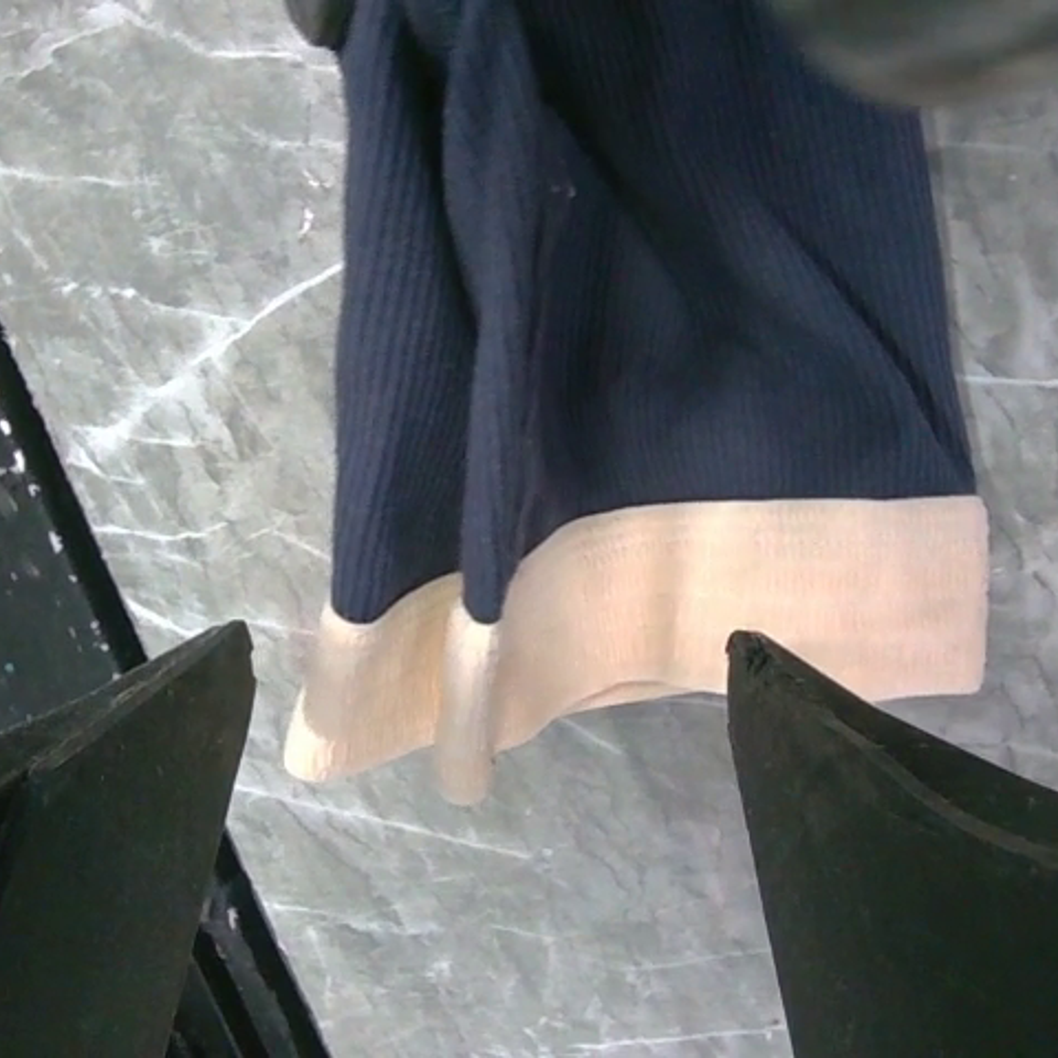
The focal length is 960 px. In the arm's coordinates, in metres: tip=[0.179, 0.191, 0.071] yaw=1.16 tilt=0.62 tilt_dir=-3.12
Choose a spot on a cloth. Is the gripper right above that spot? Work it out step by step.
Cloth: at (657, 461)
Spot straight below the gripper: (488, 640)
Offset right in the image ≈ 0.017 m
Offset up in the image ≈ 0.017 m
Image right, in the arm's axes = (cos(yaw), sin(yaw)) = (cos(1.16), sin(1.16)) = (0.399, 0.917)
Image up, in the arm's axes = (-sin(yaw), cos(yaw)) = (-0.917, 0.399)
Move = offset right · image right + offset up · image up = 0.017 · (0.399, 0.917) + 0.017 · (-0.917, 0.399) = (-0.009, 0.022) m
Goal = tip + move = (0.179, 0.191) + (-0.009, 0.022) = (0.170, 0.213) m
Distance to move = √((-0.009)² + 0.022²) = 0.024 m
Lined up (within 0.02 m)? 0.024 ≥ 0.02, so no
